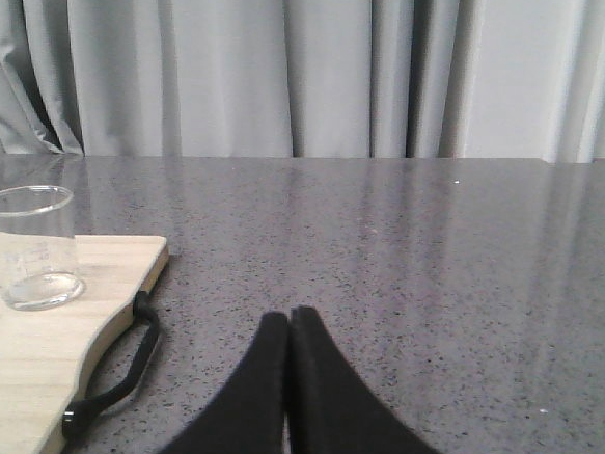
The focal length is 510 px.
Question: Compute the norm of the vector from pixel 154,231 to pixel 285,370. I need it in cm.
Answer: 39.3cm

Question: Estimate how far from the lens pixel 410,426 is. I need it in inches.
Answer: 9.5in

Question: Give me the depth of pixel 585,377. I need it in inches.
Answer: 11.0in

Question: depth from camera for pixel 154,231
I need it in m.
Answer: 0.458m

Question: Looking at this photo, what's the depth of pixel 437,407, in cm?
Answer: 25.5cm

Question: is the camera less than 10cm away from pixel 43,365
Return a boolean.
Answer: false

